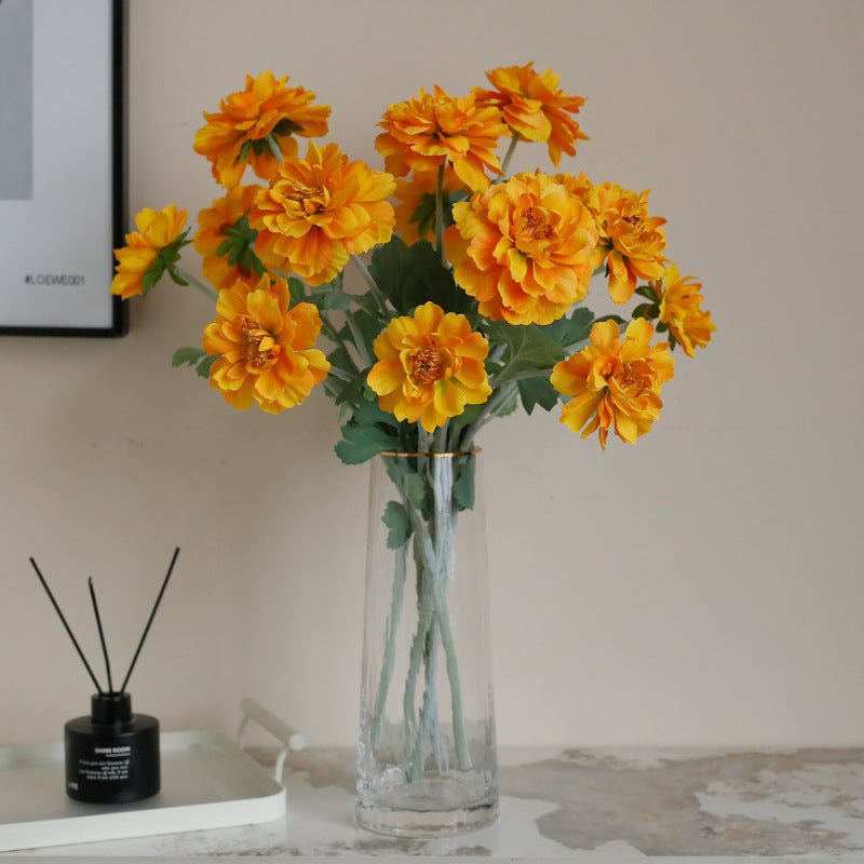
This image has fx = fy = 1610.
Input: Depth reading at the flower bouquet seen at (424,350) (m)? Just the number.
Output: 1.12
Input: How do the orange flower seen at (523,248) and the black reed stick seen at (150,619) compare, which is closer to the camera?
Output: orange flower
Input: What distance separates the clear glass vase seen at (424,650) from the camera (m)? Just the number.
Output: 1.24
Input: How far does the point at (378,629) lie from the point of view of this shot (m)? Just the number.
Output: 1.25
Input: what depth is the point at (779,122) at
Answer in m. Just the number.
Output: 1.43
Input: Find the distance between the orange flower seen at (523,248) and the flower bouquet seen at (424,350). Answer in m. Just the number.
Output: 0.10
Input: Give me the depth of the point at (379,567). Answer in m. Just the number.
Output: 1.25
Input: Measure the straight-line distance from the clear glass vase seen at (424,650) to the black reed stick seen at (150,619). Answer in m. Just the number.
Output: 0.23
